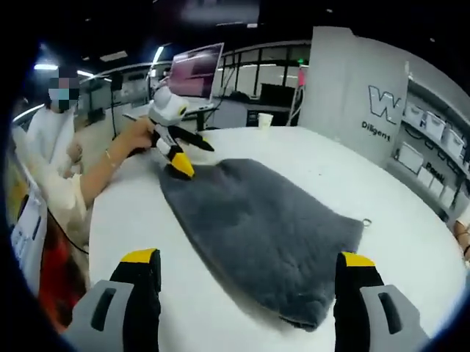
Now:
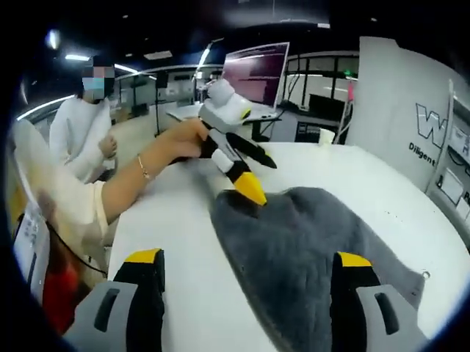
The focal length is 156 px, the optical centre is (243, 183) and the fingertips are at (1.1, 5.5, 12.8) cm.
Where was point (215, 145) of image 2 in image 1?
[158, 136]
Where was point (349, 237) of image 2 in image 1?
[274, 193]
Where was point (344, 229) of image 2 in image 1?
[268, 186]
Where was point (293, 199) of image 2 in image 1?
[223, 169]
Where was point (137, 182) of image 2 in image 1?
[106, 171]
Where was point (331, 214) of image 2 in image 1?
[255, 176]
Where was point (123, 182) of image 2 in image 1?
[95, 173]
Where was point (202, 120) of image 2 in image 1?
[150, 118]
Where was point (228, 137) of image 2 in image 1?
[169, 129]
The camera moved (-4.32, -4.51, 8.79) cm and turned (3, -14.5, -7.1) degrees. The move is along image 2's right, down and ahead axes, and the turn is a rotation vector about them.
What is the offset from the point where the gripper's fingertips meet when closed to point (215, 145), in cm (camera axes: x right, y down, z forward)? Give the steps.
In image 1: (158, 136)
Lens distortion: too large to triangulate
Depth ≈ 23.7 cm
Right of the camera ≈ -4.4 cm
Down from the camera ≈ -5.9 cm
From the fingertips = (right, down, depth) - fingertips = (-4.4, -5.9, 23.7) - (1.1, 5.5, 12.8) = (-5.5, -11.4, 10.9) cm
Is that point where the fingertips would close? no
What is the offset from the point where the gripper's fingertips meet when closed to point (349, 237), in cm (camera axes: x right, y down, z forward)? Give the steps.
In image 1: (274, 193)
Lens distortion: too large to triangulate
Depth ≈ 20.3 cm
Right of the camera ≈ 17.7 cm
Down from the camera ≈ 9.1 cm
From the fingertips = (right, down, depth) - fingertips = (17.7, 9.1, 20.3) - (1.1, 5.5, 12.8) = (16.6, 3.6, 7.5) cm
Is that point where the fingertips would close? no
